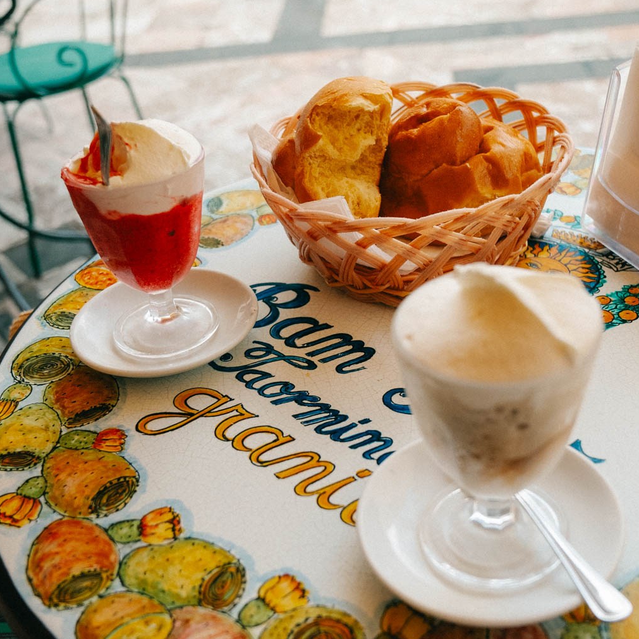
the white saucer located at x=497, y=606 physical width = 125 millimetres.
the footed dessert glass located at x=488, y=450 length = 142 millimetres.
longest extent of the strawberry granita glass located at x=145, y=244 = 138 millimetres.
depth to the wicker bread basket located at x=428, y=236 = 643 millimetres.
farther of the strawberry granita glass located at x=145, y=244 and the white saucer located at x=497, y=606 = The strawberry granita glass.
